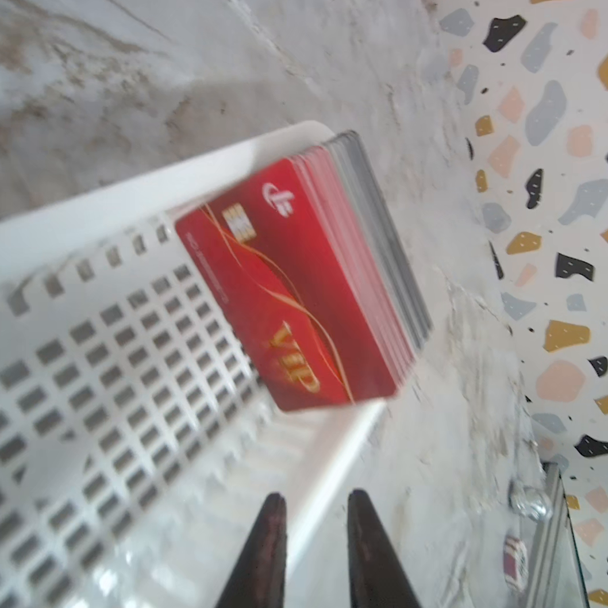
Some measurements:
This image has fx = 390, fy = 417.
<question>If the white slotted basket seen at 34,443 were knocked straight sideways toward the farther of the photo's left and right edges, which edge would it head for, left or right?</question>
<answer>Right.</answer>
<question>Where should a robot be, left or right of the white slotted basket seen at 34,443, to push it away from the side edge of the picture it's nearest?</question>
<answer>Left.</answer>
